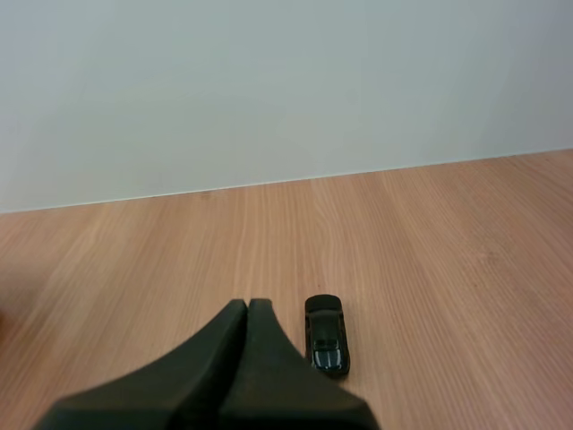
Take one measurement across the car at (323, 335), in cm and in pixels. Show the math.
Real span: about 2.7 cm
Edges: (306, 336), (346, 335)
Span in pixels = sqrt((346 - 306)^2 + (336 - 335)^2) = 40 px
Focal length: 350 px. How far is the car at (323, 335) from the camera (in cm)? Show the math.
Distance from the camera = focal length * real span / span in pixels = 350 * 2.7 / 40 = 23.6 cm
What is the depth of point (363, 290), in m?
0.280
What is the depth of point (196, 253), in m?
0.343
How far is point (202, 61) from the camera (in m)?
0.351
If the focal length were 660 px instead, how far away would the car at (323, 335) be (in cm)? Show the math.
Distance from the camera = focal length * real span / span in pixels = 660 * 2.7 / 40 = 44.6 cm
